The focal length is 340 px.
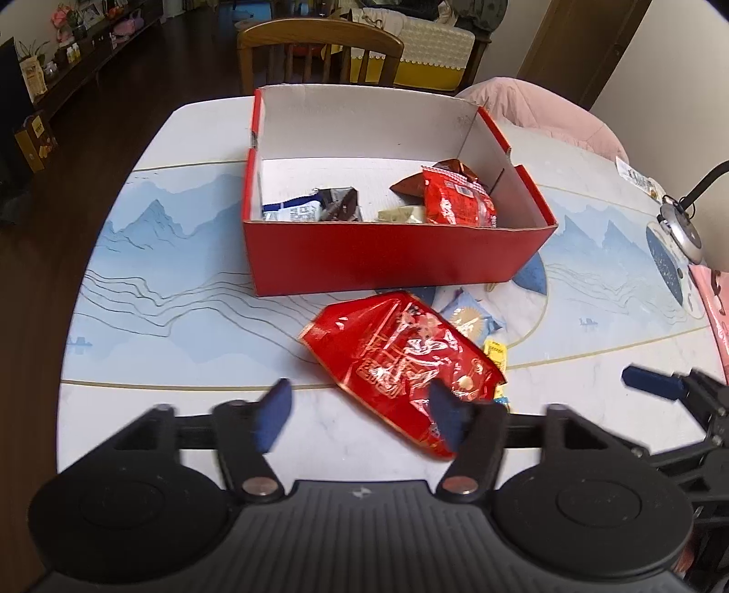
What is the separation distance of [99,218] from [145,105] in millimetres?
1039

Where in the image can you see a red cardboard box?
(396, 255)

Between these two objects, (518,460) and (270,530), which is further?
(518,460)

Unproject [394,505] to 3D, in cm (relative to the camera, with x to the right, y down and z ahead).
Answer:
(0.6, 3.7, 5.4)

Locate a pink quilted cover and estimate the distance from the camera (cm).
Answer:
(546,109), 68.7 cm

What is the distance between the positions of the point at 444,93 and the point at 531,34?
30.58 inches

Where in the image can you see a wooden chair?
[320, 32]

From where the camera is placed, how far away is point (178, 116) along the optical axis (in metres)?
0.444

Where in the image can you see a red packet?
[458,200]

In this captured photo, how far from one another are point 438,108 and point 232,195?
0.281 meters

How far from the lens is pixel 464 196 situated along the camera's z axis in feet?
1.085

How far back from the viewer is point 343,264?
0.288 m

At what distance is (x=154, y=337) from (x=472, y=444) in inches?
12.02

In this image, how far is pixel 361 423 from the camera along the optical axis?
0.281 meters

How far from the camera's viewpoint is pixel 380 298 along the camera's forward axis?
300 millimetres

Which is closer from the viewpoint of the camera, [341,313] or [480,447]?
[480,447]

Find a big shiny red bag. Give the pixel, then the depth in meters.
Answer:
(405, 365), 0.284 meters

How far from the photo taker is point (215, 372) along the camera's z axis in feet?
0.920

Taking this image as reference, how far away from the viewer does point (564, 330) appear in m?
0.364

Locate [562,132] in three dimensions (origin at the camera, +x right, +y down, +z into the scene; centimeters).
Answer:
(52.7, -45.0, 69.6)

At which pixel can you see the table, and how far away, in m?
[182,273], 0.319 m

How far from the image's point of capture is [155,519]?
0.042m

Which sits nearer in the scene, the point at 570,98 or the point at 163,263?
the point at 163,263
